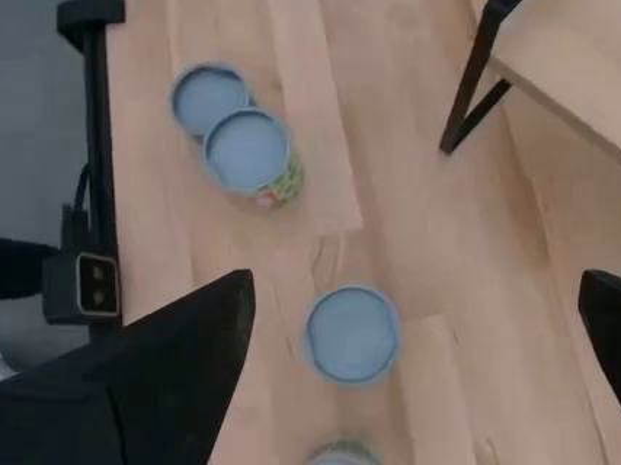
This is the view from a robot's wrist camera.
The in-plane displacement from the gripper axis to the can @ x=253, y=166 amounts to 0.10 metres to the left and 0.04 metres down.
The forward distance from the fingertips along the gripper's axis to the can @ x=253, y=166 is 0.24 metres.
